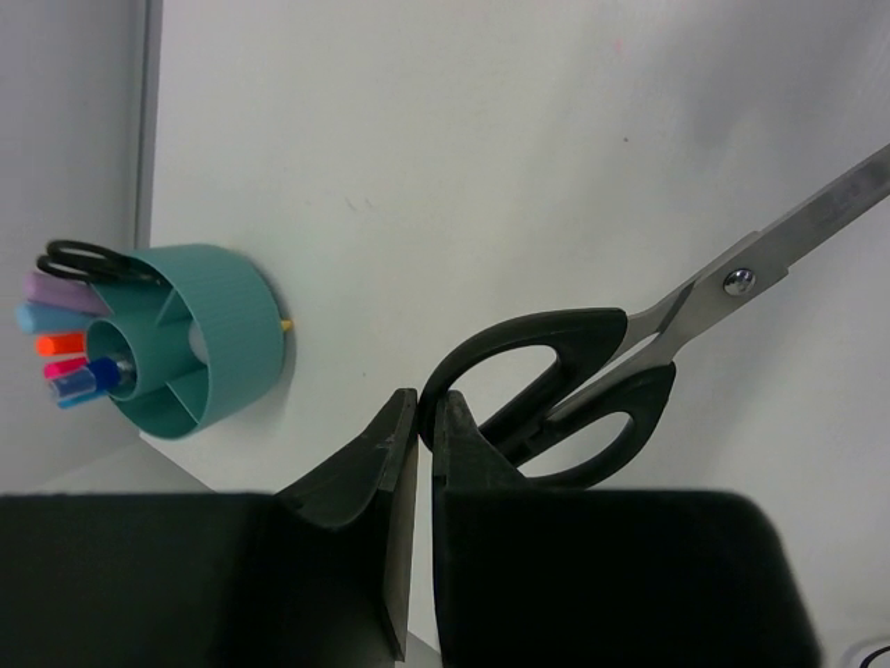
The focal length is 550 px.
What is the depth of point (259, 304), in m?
0.422
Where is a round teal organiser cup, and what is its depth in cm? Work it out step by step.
Pixel: (214, 291)
Endpoints: (138, 251), (230, 413)
Apparent span = √((230 − 138)² + (413 − 251)²) = 186 px
Physical span ≈ 13.3 cm
Distance = focal length × physical span / apparent span = 550 × 13.3 / 186 = 39.3 cm
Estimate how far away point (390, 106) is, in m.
0.367
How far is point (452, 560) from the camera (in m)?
0.042
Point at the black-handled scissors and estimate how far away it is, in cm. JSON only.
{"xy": [591, 337], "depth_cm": 12.7}
